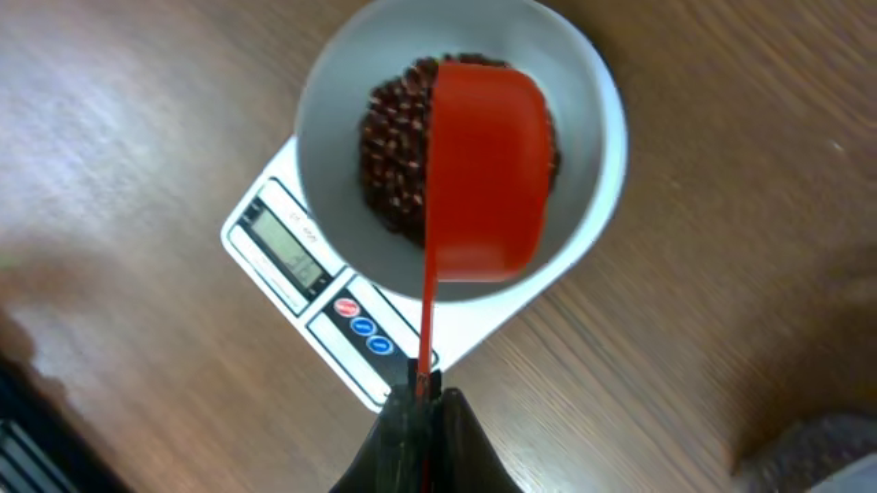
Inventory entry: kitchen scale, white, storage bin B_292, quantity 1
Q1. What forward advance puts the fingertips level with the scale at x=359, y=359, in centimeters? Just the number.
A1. 14.0

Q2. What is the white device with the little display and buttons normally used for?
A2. Weighing things

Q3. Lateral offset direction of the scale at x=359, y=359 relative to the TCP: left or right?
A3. left

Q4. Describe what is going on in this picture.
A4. A white digital scale sits on a wooden surface with a pale bowl on top of it, and the bowl holds some small, shiny, dark reddish-brown pieces. A black gripper at the bottom edge holds a red scoop-like tool over the bowl. Parts of other dark objects show at the lower left and lower right.

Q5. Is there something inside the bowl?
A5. Yes, there are small dark reddish-brown pieces in it.

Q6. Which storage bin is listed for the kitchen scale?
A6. The kitchen scale is listed in storage bin B_292.

